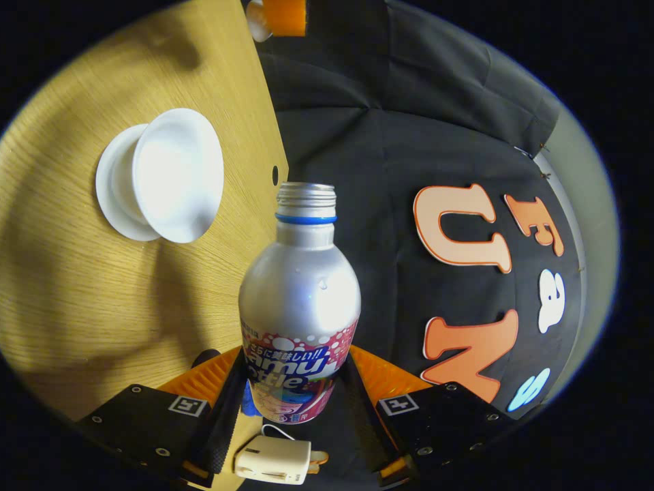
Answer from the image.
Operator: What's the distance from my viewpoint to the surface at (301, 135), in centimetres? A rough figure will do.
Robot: 63 cm
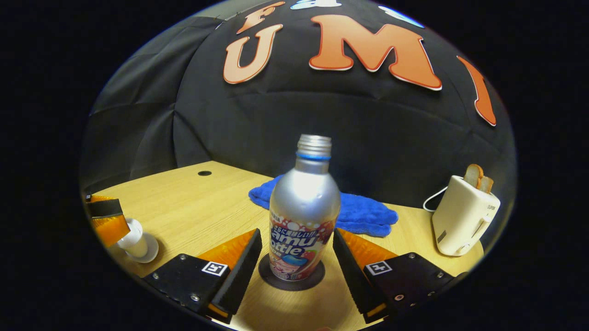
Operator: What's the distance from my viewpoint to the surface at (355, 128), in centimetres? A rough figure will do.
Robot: 33 cm
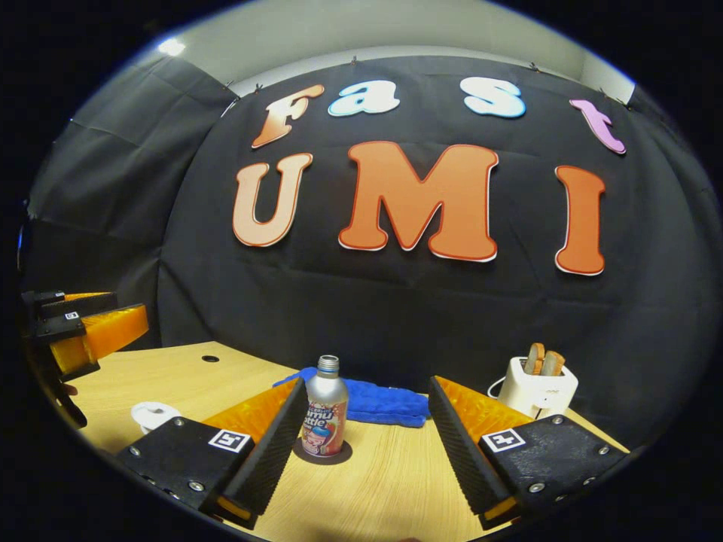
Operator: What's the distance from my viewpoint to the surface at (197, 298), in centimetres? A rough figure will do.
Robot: 71 cm
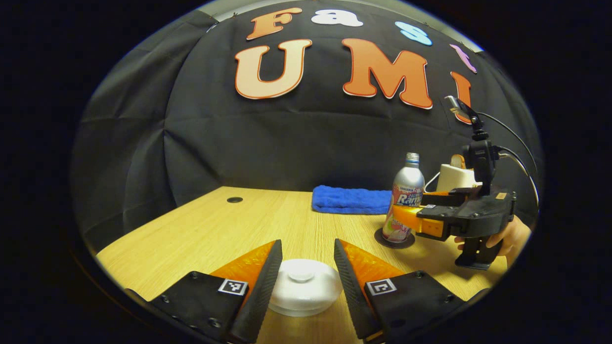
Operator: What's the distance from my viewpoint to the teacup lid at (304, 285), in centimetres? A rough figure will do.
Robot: 10 cm
